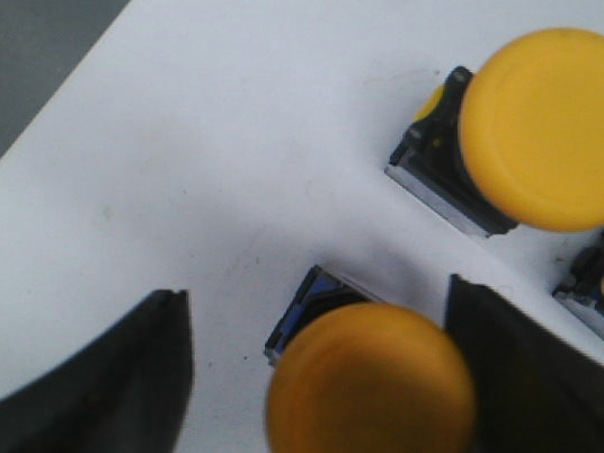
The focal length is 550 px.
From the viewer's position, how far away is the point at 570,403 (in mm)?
78

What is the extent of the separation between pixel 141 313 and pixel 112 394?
0.98 inches

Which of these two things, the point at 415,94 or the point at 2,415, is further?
the point at 415,94

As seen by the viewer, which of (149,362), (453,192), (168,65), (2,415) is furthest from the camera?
(168,65)

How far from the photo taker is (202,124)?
17.4 cm

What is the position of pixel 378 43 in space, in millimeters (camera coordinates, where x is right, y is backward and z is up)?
(25, -176, 59)

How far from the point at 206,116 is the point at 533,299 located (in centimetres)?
12.0

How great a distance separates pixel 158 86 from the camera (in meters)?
0.174

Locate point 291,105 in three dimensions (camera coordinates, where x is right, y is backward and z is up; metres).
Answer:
(-0.003, -0.175, 0.039)

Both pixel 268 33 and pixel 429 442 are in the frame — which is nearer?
pixel 429 442

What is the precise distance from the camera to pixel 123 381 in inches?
3.45

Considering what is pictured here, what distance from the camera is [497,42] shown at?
0.177m

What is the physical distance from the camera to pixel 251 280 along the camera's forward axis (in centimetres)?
17.5

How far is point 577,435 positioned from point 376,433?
35 millimetres

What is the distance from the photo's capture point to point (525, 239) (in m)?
0.179

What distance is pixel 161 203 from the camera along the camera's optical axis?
174mm

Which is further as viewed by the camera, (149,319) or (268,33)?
(268,33)

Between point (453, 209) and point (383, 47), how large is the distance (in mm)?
59

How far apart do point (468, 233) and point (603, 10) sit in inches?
3.47

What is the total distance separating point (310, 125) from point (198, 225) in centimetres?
4.7

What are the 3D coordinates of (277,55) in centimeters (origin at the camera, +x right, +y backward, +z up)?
(-0.8, -17.5, 5.5)

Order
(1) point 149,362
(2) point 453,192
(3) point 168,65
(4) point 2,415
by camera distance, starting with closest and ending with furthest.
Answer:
(4) point 2,415
(1) point 149,362
(2) point 453,192
(3) point 168,65

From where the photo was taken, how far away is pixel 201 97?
0.174 metres
